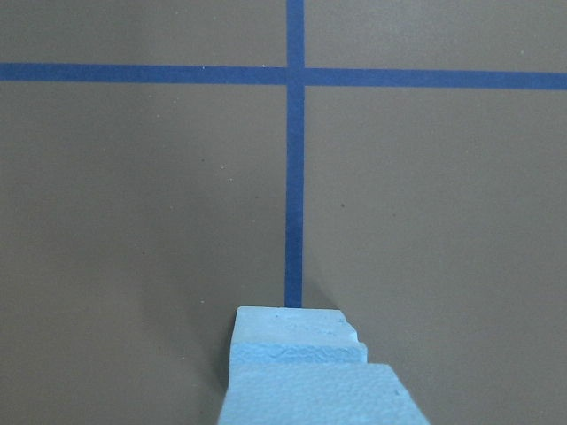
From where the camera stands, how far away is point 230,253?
0.756 feet

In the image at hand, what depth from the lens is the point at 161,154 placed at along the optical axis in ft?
0.75

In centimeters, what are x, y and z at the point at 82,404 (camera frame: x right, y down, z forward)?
(-11.3, 10.7, 23.0)

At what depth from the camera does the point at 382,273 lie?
23.3 cm

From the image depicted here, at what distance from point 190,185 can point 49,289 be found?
0.320 feet

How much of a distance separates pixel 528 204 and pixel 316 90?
0.14 meters

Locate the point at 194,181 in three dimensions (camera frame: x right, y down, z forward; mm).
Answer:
(-50, -18, 229)

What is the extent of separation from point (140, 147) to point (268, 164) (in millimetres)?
72

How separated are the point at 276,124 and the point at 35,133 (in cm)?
13.3

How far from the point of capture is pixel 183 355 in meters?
0.23

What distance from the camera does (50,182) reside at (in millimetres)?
226

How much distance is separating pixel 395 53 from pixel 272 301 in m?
0.16

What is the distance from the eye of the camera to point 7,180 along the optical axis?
0.740 ft

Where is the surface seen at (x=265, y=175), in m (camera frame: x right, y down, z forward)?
(-0.010, -0.022, 0.230)

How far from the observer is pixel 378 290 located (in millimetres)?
234

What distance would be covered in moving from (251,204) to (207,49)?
89 millimetres

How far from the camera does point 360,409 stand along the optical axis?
0.12m

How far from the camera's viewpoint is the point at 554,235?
236 millimetres
